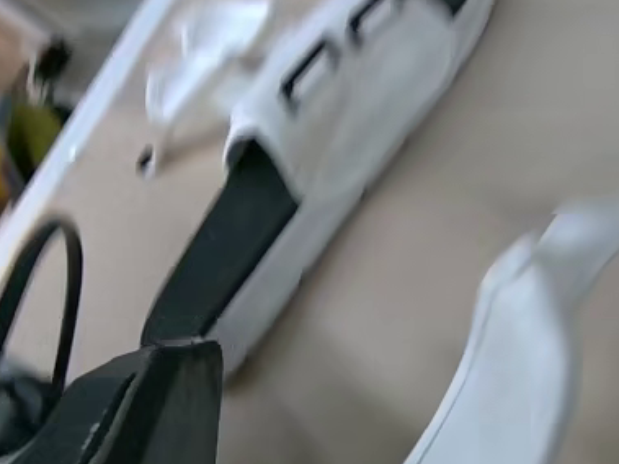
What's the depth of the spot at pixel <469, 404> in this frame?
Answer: 132mm
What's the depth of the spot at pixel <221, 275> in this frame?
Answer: 307mm
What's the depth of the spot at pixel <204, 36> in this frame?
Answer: 380mm
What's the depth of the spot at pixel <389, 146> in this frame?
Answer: 297mm
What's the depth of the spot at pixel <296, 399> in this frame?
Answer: 258mm
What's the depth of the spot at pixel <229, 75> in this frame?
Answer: 352mm
